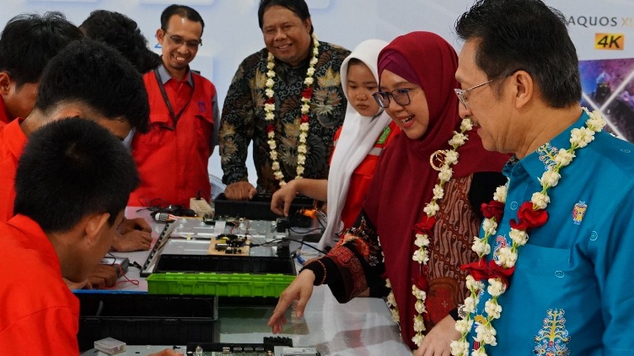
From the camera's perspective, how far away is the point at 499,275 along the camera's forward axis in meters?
1.58

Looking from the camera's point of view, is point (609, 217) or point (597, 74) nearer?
point (609, 217)

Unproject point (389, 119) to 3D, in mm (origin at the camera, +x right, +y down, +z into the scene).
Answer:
(231, -190, 2958)

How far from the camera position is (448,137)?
225 centimetres

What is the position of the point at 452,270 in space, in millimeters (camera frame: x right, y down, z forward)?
(298, 204, 2088)

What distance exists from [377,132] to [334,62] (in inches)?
36.3

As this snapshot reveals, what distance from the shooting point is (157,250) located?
8.38 ft

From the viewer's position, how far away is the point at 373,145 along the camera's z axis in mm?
2969

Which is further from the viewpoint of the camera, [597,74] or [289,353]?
[597,74]

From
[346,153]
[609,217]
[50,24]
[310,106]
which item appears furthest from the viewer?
[310,106]

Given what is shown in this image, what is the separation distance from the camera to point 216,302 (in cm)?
217

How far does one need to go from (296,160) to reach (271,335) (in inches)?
69.8

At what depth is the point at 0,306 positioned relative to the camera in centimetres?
130

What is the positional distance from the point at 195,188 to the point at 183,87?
0.46 meters

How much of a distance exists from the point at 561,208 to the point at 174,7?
2871mm

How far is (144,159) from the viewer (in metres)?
4.03

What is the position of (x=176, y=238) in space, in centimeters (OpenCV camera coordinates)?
(-41, 18, 268)

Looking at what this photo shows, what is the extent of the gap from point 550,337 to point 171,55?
279 cm

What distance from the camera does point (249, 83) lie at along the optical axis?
13.0ft

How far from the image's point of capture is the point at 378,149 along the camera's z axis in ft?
9.79

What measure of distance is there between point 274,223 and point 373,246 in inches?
27.1

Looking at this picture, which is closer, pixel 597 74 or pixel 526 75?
pixel 526 75

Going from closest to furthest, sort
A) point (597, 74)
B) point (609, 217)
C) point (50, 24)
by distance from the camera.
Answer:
1. point (609, 217)
2. point (50, 24)
3. point (597, 74)
